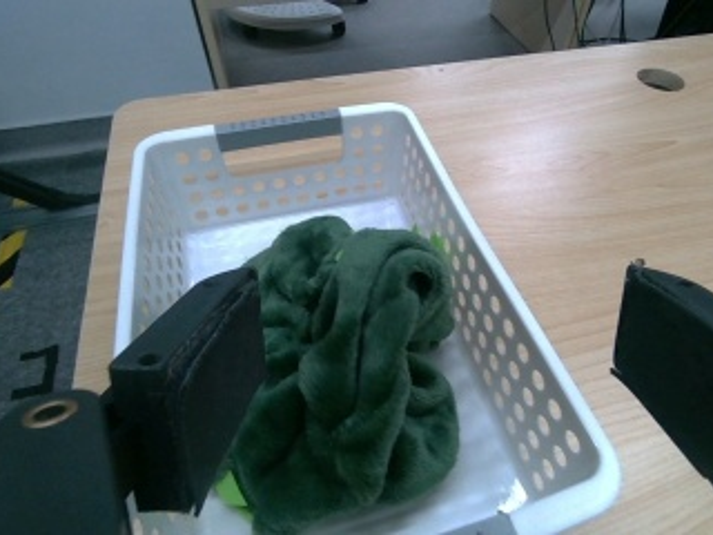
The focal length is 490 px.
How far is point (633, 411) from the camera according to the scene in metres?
0.254

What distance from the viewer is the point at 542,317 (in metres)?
0.296

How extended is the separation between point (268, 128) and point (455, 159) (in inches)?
6.59

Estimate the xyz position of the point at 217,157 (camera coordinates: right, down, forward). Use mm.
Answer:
(-88, -70, 314)

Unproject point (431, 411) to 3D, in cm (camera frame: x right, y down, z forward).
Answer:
(3.6, 6.9, 23.2)

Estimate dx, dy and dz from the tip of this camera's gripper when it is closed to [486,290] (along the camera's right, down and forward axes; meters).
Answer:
(0.047, 0.004, 0.123)

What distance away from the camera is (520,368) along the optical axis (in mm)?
216

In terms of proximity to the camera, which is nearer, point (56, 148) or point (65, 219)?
point (65, 219)

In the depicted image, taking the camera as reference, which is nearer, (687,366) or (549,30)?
(687,366)

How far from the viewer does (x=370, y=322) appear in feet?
0.626

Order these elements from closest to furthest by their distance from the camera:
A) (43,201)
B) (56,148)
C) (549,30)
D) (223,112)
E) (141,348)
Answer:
(141,348) < (223,112) < (43,201) < (56,148) < (549,30)

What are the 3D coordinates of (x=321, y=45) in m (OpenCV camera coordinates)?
(-0.119, -0.783, 1.716)

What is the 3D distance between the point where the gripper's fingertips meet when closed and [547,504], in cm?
9.7

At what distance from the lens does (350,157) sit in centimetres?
33.4

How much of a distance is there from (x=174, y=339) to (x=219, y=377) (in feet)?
0.034

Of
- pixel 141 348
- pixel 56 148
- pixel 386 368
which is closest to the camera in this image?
pixel 141 348

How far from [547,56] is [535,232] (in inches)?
11.31

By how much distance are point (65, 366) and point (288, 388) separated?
91.8 centimetres

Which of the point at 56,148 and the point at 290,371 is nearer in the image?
the point at 290,371

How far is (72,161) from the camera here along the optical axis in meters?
1.351

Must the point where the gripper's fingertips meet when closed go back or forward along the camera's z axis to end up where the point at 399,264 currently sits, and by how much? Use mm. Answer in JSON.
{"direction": "forward", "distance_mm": 84}

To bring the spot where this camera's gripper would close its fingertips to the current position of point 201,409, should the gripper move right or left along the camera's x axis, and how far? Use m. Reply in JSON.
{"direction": "left", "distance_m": 0.040}

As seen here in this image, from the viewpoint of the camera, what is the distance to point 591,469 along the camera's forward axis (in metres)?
0.171

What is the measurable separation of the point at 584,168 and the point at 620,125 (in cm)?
8.5

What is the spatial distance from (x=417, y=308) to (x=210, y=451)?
0.130 meters

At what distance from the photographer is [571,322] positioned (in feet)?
0.962

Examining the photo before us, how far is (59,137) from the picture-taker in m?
1.365
